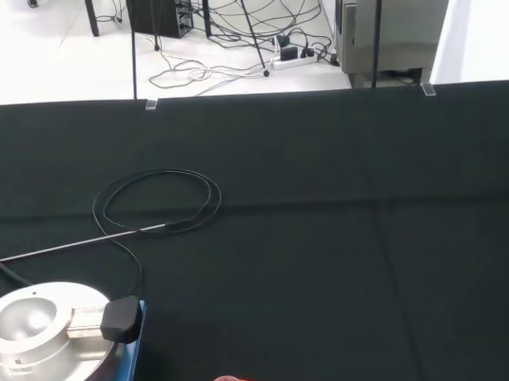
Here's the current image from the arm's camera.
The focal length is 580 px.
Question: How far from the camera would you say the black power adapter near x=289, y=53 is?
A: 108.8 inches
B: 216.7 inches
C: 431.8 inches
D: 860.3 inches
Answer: A: 108.8 inches

